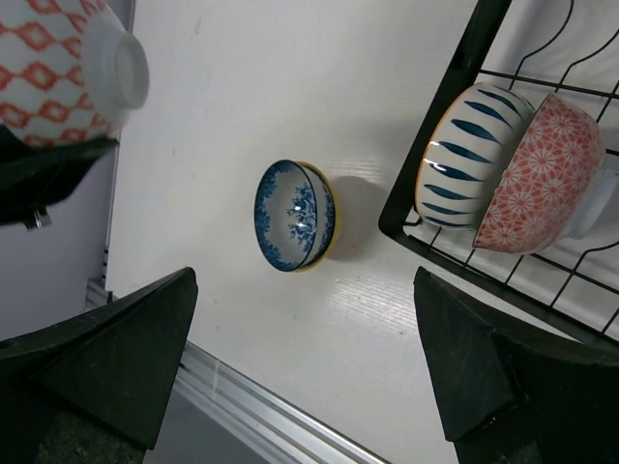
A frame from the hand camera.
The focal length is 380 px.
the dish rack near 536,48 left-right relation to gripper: Right
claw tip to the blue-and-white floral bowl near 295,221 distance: 12.2 inches
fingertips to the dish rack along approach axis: 9.5 inches
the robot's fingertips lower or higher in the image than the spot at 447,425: Higher
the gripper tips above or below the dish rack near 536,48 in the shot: Below
